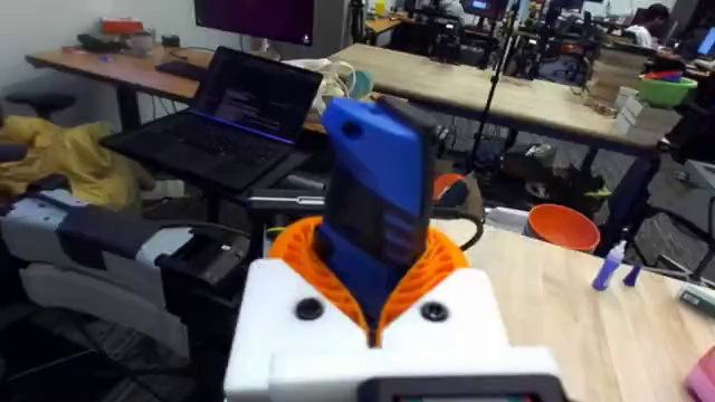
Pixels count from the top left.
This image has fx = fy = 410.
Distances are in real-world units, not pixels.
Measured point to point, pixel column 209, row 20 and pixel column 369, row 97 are 80.3 centimetres apart.
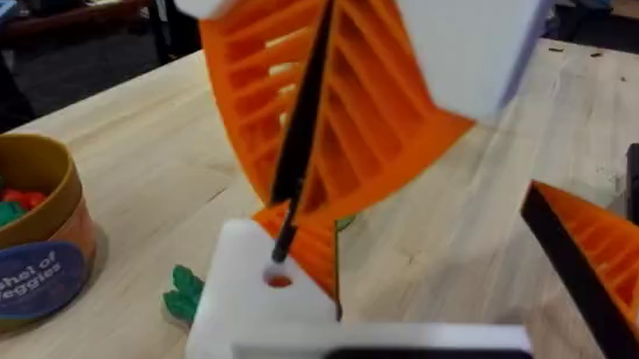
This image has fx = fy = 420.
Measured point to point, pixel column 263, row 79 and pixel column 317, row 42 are 2.9 centimetres apart.
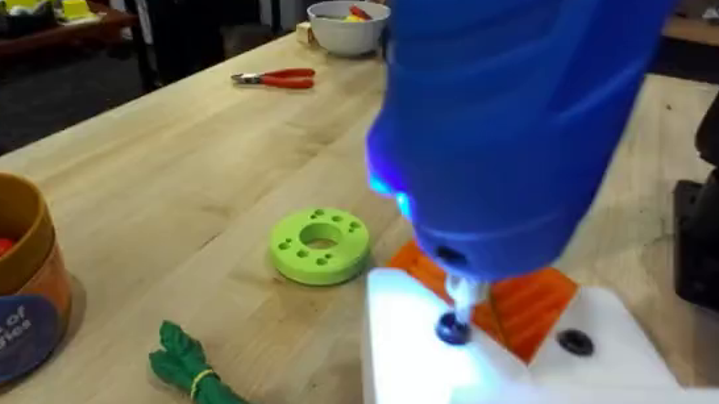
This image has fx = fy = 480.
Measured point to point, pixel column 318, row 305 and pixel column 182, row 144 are 32.5 centimetres apart.
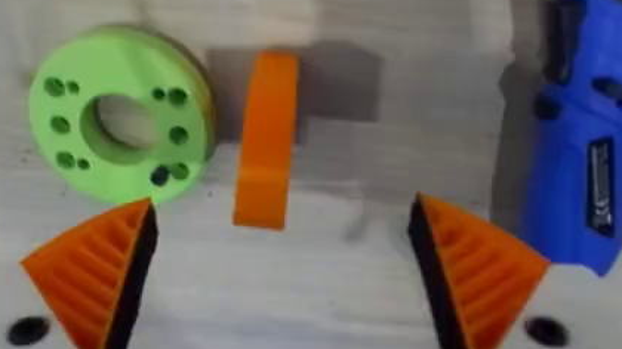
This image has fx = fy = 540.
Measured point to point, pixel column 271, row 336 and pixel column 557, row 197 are 19.3 centimetres apart.
